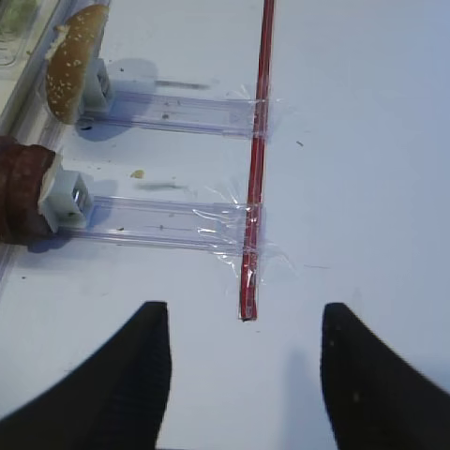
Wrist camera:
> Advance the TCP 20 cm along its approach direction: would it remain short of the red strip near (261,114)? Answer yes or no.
yes
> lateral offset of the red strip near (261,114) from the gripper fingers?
right 1.5 cm
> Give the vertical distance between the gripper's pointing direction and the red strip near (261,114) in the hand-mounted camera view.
up 0.6 cm
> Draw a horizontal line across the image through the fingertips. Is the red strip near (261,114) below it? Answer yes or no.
no
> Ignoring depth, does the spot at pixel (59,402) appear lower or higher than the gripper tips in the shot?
lower
